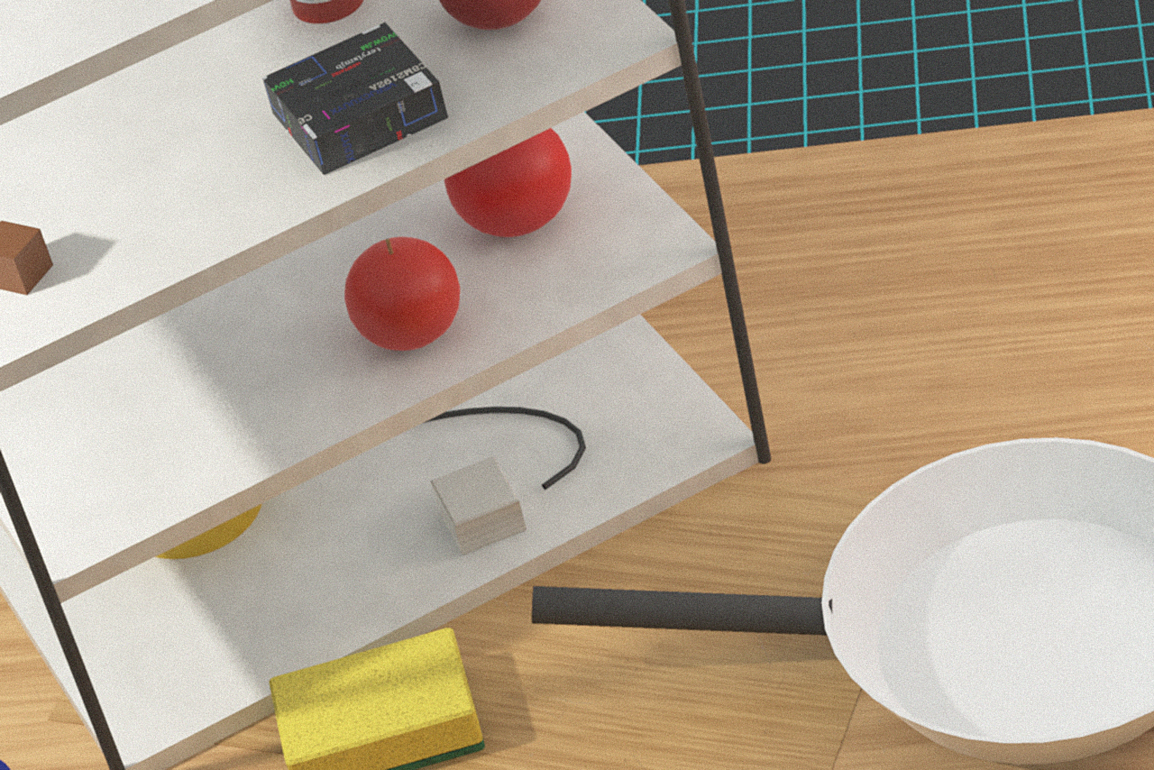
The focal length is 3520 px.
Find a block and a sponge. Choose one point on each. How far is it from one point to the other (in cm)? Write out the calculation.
Block: at (22, 257), depth: about 188.8 cm
Sponge: at (379, 709), depth: about 203.1 cm
Gap in the image plane: about 31.4 cm
Depth gap = 203.1 - 188.8 = 14.3 cm
Straight-line distance = sqrt(gap in the image plane^2 + depth gap^2) = sqrt(31.4^2 + 14.3^2) = 34.5 cm
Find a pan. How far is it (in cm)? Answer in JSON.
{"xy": [969, 600], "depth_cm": 205.5}
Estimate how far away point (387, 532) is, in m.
2.169
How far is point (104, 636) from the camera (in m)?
2.145
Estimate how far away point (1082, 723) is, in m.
1.970
